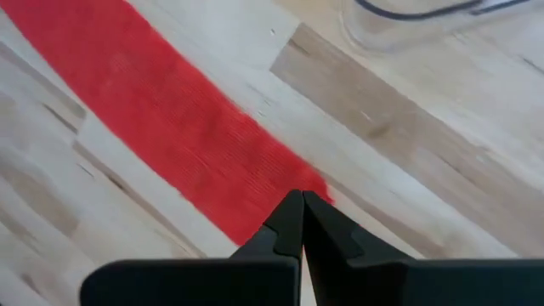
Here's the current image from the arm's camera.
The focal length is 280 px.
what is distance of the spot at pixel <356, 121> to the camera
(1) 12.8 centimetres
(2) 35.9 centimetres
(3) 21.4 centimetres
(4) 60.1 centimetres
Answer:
(3) 21.4 centimetres
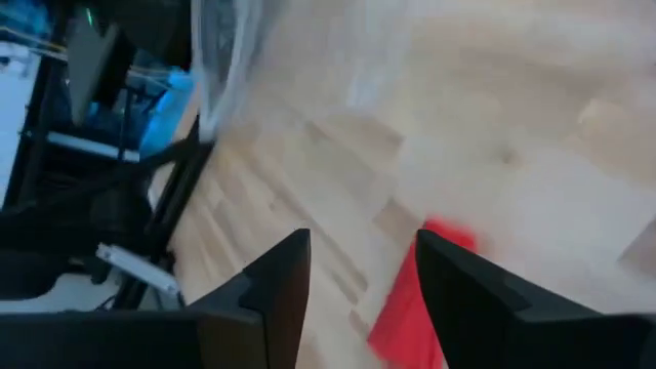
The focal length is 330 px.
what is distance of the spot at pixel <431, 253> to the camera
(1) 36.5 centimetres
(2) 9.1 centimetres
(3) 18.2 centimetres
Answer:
(2) 9.1 centimetres
